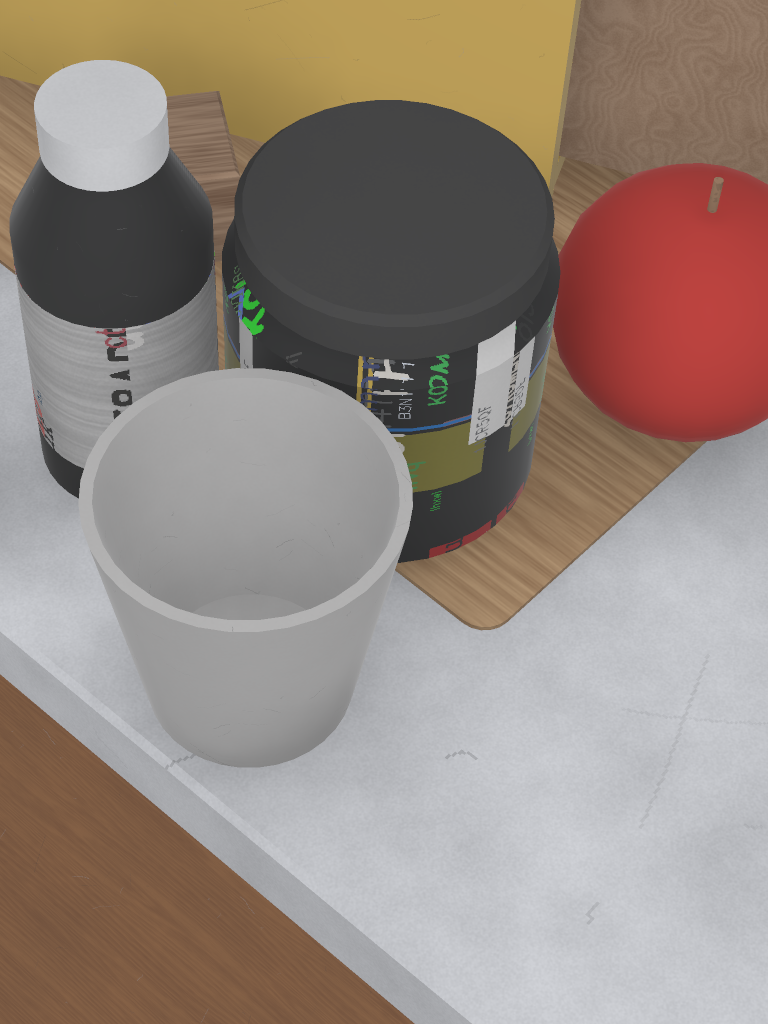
The spot at (x=82, y=265) appears at a camera distance of 473 mm.
The camera sees the jar near (x=405, y=293) at a depth of 464 mm.
Seen from the camera, the cup near (x=247, y=543) lies at a depth of 511 mm.
Of the spot at (x=297, y=489) and the spot at (x=709, y=159), the one sitting further away is the spot at (x=709, y=159).
